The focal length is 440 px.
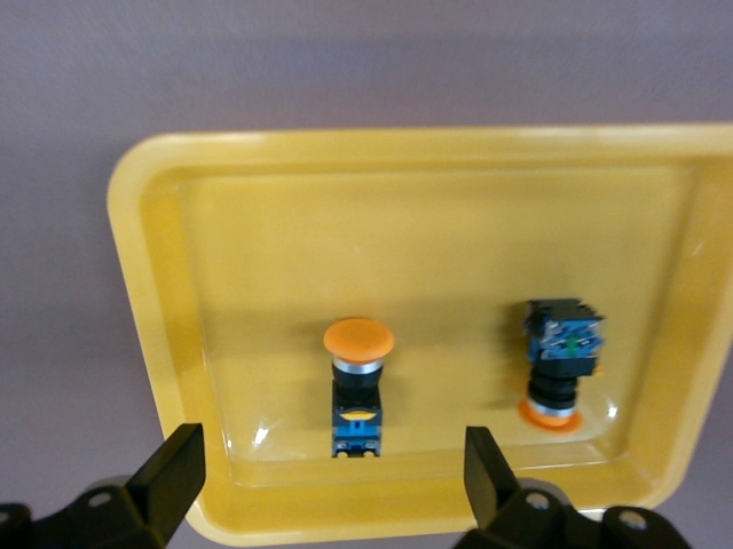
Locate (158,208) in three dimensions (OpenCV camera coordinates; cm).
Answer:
(-10.3, -3.3, 21.6)

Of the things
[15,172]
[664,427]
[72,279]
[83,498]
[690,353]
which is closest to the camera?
[83,498]

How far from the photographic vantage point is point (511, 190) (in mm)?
242

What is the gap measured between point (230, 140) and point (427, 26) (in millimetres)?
107

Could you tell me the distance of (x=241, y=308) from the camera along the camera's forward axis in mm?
257

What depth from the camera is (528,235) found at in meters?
0.25

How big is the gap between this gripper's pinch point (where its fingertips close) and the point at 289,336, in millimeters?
112

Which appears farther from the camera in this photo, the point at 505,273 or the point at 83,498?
the point at 505,273

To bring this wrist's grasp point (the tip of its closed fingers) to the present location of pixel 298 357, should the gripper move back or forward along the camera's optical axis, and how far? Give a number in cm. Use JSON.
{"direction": "forward", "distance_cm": 11.0}

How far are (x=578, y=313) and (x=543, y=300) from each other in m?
0.02

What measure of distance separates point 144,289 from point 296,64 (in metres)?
0.13

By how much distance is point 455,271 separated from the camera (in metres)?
0.26

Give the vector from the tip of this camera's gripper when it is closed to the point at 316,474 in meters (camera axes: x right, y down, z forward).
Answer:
(-0.026, 0.080, 0.147)

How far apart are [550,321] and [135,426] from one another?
0.27 meters

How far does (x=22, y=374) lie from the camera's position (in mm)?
265

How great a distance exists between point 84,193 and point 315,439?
0.20 meters

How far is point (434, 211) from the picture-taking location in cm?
24.3

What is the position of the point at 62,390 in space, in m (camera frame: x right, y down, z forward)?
(-0.190, 0.071, 0.271)

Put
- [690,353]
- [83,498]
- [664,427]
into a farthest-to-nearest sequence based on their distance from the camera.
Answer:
[664,427]
[690,353]
[83,498]

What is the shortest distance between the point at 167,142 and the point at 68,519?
0.15 metres

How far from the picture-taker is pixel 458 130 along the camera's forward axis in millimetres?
201

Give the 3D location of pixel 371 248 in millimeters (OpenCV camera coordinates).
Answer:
(1, -15, 249)

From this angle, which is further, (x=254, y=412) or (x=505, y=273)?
(x=254, y=412)

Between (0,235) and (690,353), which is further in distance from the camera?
(690,353)

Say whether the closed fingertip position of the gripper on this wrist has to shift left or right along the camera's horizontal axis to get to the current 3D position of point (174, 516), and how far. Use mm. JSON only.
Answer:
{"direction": "left", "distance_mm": 45}

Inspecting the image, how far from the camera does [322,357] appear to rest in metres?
0.28

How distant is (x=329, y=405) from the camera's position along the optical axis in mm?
289
